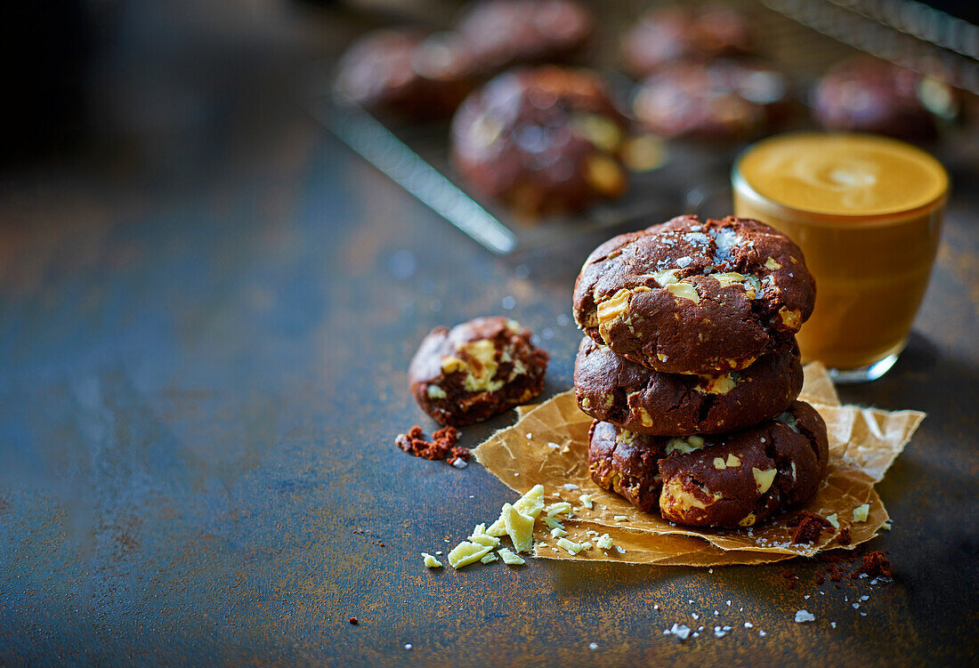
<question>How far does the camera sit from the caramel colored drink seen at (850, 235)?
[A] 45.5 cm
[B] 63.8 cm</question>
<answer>[A]</answer>
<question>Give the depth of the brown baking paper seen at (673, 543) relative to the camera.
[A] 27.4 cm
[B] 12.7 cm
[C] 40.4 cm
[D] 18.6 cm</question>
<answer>[C]</answer>
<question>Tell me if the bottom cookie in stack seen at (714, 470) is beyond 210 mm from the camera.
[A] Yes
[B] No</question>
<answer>[A]</answer>
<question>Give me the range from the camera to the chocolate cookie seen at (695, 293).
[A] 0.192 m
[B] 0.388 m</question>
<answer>[B]</answer>
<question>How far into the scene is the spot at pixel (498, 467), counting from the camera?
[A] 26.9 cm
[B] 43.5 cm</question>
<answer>[B]</answer>
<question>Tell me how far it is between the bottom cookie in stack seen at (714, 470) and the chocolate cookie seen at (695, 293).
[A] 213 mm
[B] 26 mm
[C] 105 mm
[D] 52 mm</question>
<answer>[D]</answer>
